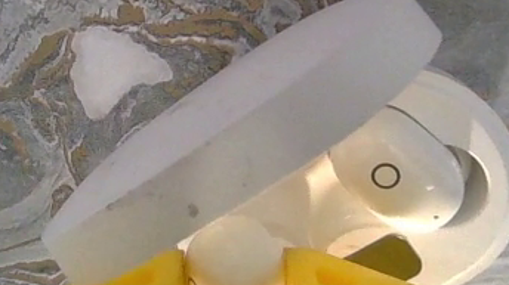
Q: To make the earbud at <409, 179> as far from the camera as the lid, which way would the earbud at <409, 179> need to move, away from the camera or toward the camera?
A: Toward the camera
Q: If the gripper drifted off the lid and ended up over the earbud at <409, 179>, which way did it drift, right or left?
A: Right
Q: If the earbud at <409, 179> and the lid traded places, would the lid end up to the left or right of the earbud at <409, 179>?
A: Right
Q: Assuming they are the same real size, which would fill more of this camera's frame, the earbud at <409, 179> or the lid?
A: The lid
